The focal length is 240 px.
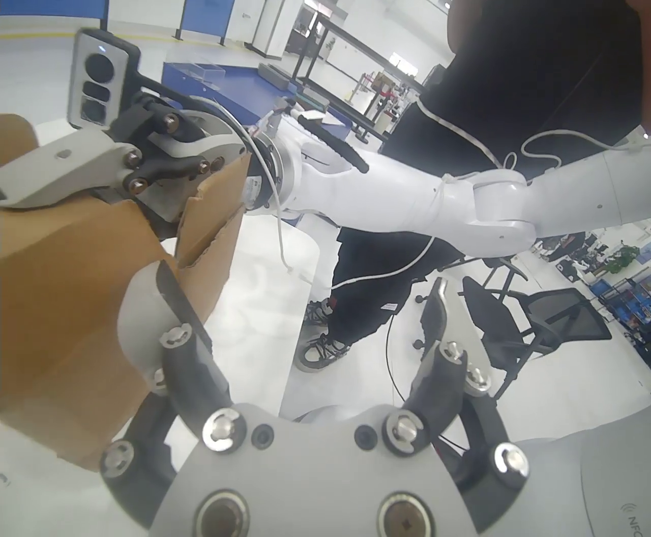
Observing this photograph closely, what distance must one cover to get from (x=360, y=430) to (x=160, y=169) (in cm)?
13.1

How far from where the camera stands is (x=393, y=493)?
4.7 centimetres

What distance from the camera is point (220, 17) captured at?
3.744m

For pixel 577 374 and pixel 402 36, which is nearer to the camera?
pixel 577 374

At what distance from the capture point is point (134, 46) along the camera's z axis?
14.9 cm

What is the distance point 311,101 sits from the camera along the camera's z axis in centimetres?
54.8

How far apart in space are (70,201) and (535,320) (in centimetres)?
165.1

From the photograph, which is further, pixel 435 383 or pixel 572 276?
pixel 572 276

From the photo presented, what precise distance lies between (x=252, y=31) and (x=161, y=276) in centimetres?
670.1

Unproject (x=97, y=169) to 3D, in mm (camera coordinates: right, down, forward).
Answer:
(-87, -39, 92)

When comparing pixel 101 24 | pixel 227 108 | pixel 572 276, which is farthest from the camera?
pixel 572 276

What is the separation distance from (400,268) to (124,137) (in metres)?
0.582

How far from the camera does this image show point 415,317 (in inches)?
69.33

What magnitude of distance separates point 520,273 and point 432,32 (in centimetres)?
658.0

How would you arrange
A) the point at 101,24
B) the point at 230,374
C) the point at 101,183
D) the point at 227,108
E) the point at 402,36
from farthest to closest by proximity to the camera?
1. the point at 402,36
2. the point at 101,24
3. the point at 227,108
4. the point at 230,374
5. the point at 101,183

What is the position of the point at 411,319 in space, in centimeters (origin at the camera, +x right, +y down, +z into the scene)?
(67.4, 36.5, 171.7)

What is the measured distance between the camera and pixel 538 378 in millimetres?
2002

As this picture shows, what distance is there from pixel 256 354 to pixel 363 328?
2.061ft

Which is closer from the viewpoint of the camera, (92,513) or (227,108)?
(92,513)

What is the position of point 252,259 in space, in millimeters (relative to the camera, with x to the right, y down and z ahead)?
(-117, -16, 444)

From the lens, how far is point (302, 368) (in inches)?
43.36

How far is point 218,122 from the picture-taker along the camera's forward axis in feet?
0.499

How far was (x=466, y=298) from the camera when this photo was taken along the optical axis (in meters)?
1.476
